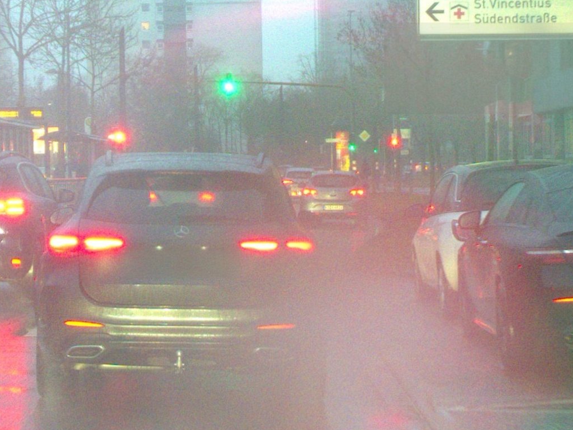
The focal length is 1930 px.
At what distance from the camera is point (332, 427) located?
11249mm

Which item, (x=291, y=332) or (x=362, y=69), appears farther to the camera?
(x=362, y=69)

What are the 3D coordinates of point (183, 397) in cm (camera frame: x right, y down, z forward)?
(-60, 107, 1133)

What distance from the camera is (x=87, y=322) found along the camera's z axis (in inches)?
444

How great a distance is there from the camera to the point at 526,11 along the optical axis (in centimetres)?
2839

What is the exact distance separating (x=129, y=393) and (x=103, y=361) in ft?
0.80

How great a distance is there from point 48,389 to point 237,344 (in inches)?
44.9

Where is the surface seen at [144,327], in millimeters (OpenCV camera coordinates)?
(-831, 654, 11268)

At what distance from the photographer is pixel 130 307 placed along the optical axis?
1134 cm

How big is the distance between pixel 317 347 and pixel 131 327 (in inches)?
43.5

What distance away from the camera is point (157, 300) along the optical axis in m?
11.3

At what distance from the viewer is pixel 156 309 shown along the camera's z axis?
11.3m

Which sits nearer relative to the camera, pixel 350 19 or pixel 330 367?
pixel 330 367

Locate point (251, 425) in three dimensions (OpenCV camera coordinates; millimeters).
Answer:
(-209, 1224, 11316)

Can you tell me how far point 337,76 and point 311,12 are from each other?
1.02m

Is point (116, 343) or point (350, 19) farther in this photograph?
point (350, 19)

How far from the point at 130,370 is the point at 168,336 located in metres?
0.30

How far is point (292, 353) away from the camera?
11.3 m

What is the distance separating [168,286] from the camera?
11.3 meters

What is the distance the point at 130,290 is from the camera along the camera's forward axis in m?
11.3

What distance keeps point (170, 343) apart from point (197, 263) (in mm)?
493
